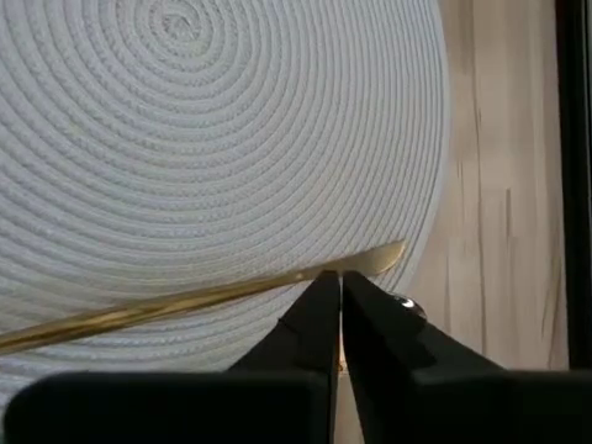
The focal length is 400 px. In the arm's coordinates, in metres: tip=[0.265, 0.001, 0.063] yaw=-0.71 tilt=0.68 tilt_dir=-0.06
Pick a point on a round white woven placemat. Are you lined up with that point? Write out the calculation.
Round white woven placemat: at (173, 146)
Where the gripper would land if it went straight down: (230, 269)
Error right in the image ≈ -0.026 m
Error up in the image ≈ 0.052 m
Image right, in the arm's axes = (cos(yaw), sin(yaw)) = (cos(-0.71), sin(-0.71)) = (0.758, -0.652)
Image up, in the arm's axes = (-sin(yaw), cos(yaw)) = (0.652, 0.758)
Move = error right * image right + error up * image up = -0.026 * (0.758, -0.652) + 0.052 * (0.652, 0.758) = (0.014, 0.056) m
New position = tip + move = (0.265, 0.001) + (0.014, 0.056) = (0.279, 0.057) m
Distance to move = sqrt(0.014^2 + 0.056^2) = 0.058 m
Lined up (within 0.02 m)? 0.058 >= 0.02, so no
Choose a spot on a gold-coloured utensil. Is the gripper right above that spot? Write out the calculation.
Gold-coloured utensil: at (370, 263)
Where the gripper would land if it went straight down: (230, 269)
Error right in the image ≈ 0.086 m
Error up in the image ≈ 0.000 m
Image right, in the arm's axes = (cos(yaw), sin(yaw)) = (cos(-0.71), sin(-0.71)) = (0.758, -0.652)
Image up, in the arm's axes = (-sin(yaw), cos(yaw)) = (0.652, 0.758)
Move = error right * image right + error up * image up = 0.086 * (0.758, -0.652) + 0.000 * (0.652, 0.758) = (0.065, -0.056) m
New position = tip + move = (0.265, 0.001) + (0.065, -0.056) = (0.330, -0.055) m
Distance to move = sqrt(0.065^2 + (-0.056)^2) = 0.086 m
Lined up (within 0.02 m)? 0.086 >= 0.02, so no
